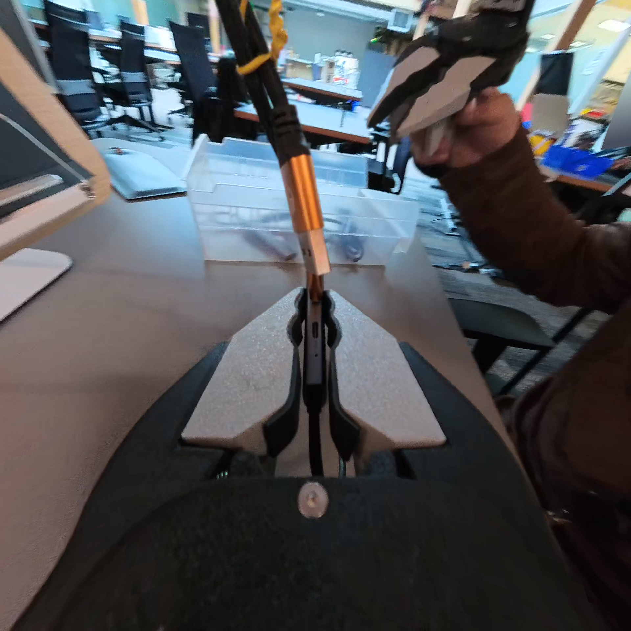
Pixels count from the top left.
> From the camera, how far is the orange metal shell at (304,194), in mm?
95 mm, roughly.
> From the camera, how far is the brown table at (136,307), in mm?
271 mm, roughly.
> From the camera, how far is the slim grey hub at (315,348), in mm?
105 mm, roughly.
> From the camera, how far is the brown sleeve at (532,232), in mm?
362 mm, roughly.
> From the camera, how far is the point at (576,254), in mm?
364 mm, roughly.
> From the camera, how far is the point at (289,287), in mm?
335 mm, roughly.
